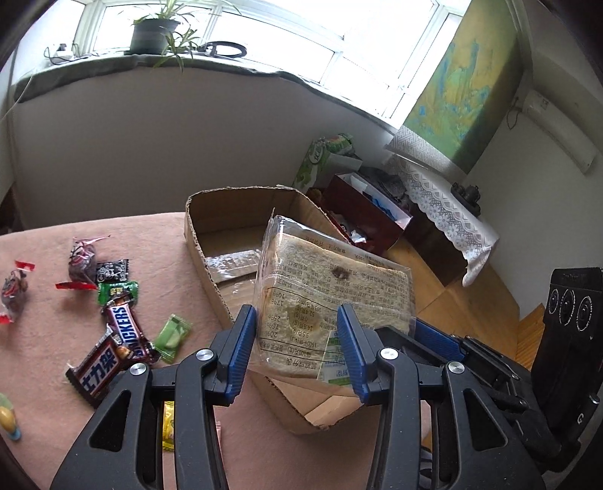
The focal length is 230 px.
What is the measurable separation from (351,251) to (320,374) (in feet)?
0.253

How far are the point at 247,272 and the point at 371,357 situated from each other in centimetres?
21.2

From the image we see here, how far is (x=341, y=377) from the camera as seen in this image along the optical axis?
0.357 ft

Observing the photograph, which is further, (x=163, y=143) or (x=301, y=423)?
(x=163, y=143)

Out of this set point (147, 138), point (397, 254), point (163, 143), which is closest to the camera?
point (147, 138)

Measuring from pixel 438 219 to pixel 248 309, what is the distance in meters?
1.110

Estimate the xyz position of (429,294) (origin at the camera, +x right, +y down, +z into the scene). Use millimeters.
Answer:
(563, 184, 862)

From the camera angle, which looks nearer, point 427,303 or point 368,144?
point 427,303

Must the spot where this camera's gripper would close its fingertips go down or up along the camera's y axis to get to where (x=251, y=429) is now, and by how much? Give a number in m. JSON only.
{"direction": "down", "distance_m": 0.118}

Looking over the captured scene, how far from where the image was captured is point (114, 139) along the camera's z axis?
443 millimetres

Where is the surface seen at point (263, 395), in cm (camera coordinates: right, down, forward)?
(-2.9, 12.6, 17.2)

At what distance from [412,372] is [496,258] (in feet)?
8.049

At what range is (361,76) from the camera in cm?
140.9

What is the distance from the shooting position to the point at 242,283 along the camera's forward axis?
256mm

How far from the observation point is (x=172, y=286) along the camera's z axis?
0.723 feet

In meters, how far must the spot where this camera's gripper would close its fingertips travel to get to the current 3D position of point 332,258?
0.038

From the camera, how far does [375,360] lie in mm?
73

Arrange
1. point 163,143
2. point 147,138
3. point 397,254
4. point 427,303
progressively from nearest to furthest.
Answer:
point 147,138 < point 163,143 < point 427,303 < point 397,254

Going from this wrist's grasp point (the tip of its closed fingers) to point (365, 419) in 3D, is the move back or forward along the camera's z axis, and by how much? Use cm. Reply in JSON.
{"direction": "forward", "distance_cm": 6.0}

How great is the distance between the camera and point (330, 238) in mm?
143

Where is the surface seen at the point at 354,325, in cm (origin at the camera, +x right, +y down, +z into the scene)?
(2.5, 3.3, 9.6)

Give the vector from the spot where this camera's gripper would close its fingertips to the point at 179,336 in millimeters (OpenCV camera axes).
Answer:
(-109, 44, 55)

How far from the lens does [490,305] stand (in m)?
1.107

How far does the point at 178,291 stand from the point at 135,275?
55mm

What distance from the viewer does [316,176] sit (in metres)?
0.842

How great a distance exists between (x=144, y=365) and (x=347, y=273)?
0.116 metres
